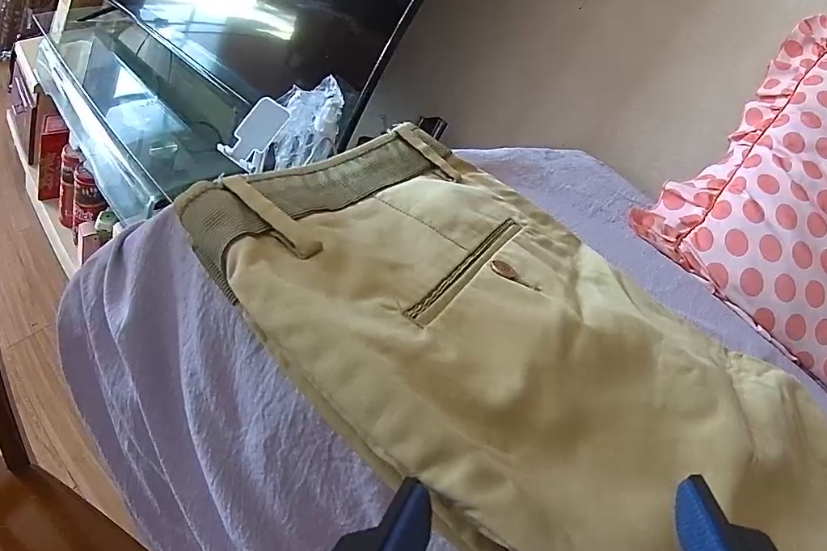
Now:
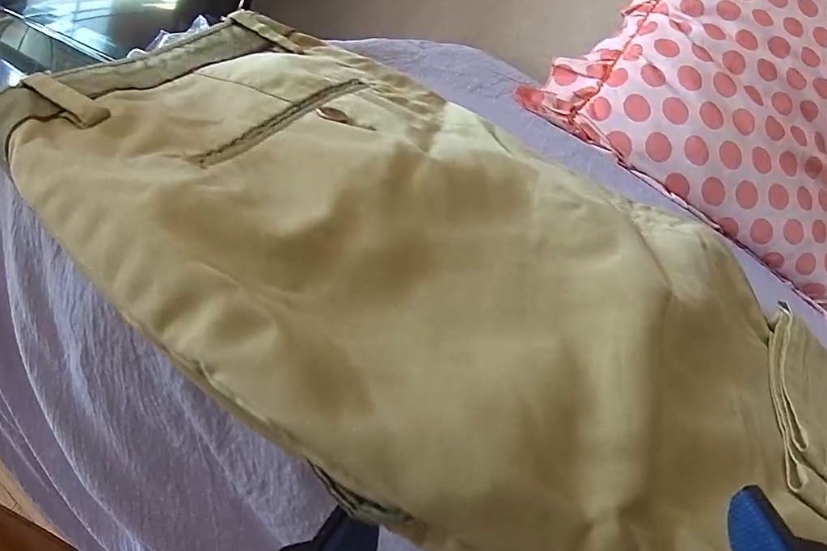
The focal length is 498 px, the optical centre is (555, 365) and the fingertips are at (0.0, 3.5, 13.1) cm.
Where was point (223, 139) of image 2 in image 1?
[421, 290]
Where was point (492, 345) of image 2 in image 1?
[634, 498]
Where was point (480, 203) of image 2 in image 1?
[620, 369]
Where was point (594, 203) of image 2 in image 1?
[703, 365]
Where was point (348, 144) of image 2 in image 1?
[523, 308]
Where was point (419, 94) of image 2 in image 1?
[559, 235]
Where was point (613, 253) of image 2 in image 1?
[714, 417]
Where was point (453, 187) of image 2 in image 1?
[602, 355]
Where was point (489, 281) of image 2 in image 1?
[627, 443]
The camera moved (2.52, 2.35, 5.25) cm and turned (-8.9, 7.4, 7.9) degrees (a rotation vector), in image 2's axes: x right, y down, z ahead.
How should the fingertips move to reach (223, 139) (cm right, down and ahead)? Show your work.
In image 1: (421, 290)
Lens distortion: too large to triangulate
Estimated depth ≈ 11.7 cm
Right of the camera ≈ -10.3 cm
Down from the camera ≈ -7.0 cm
Offset = (right, down, depth) − fingertips = (-10.3, -7.0, 11.7) − (0.0, 3.5, 13.1) = (-10.3, -10.5, -1.4) cm
Would closing now pinch that exact spot? no
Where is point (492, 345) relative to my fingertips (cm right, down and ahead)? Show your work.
In image 1: (634, 498)
Lens distortion: small
Corrected for the turn = (634, 498) rotated by (8.9, -7.4, -7.9) degrees = (579, 410)
Parallax in x = 579 − 492 = 87 px
Pixels from centre = 579 − 555 = 24 px
Depth = (focal length × move right − pixels from centre × move ahead) / parallax = (498 × 2.52 − 24 × 5.25) / 87 = (1254.96 − 126) / 87 = 1128.96 / 87 = 13.0 cm
Right of the camera = (x − centre x) × depth / focal length = (492 − 555) × 13.0 / 498 = -1.6 cm
Down from the camera = (y − centre y) × depth / focal length = (345 − 365) × 13.0 / 498 = -0.5 cm
Offset = (right, down, depth) − fingertips = (-1.6, -0.5, 13.0) − (0.0, 3.5, 13.1) = (-1.6, -4.0, -0.1) cm
Would closing now pinch that exact spot? no
